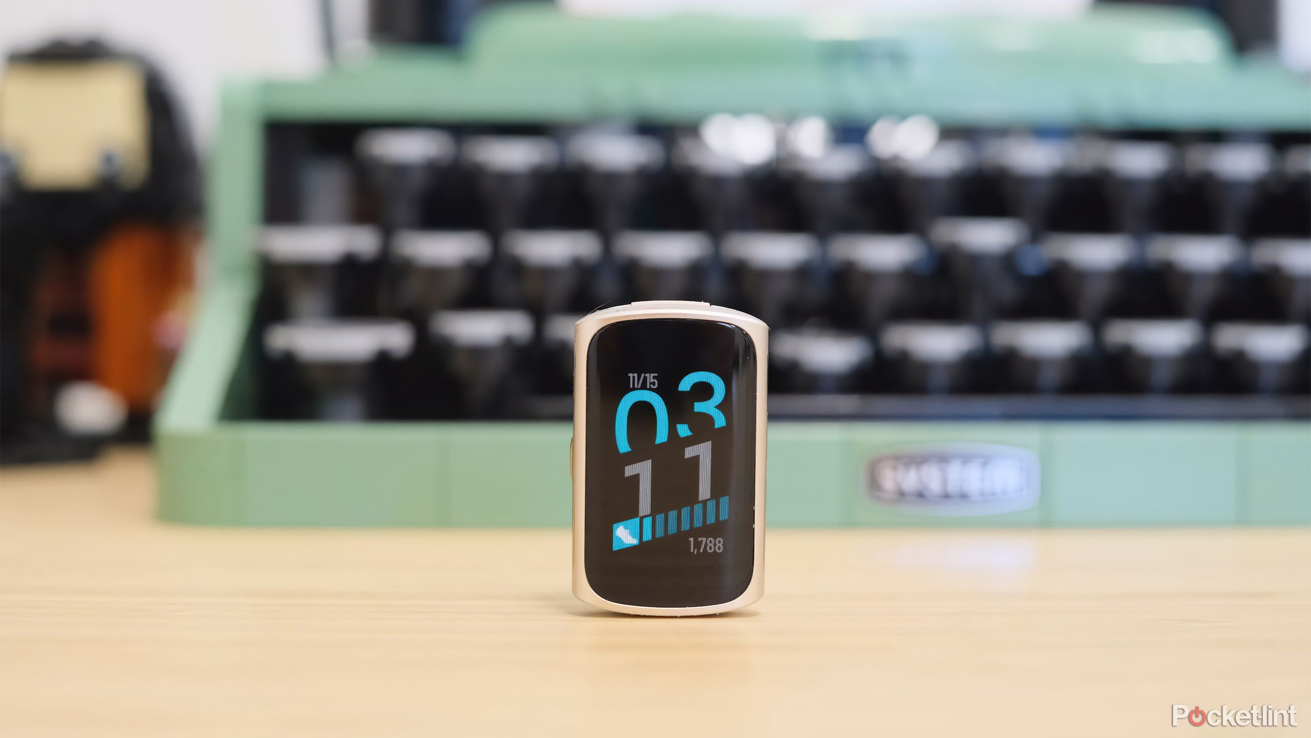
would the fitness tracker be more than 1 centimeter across Yes.
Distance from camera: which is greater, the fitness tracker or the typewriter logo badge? typewriter logo badge
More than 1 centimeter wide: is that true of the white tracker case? Yes.
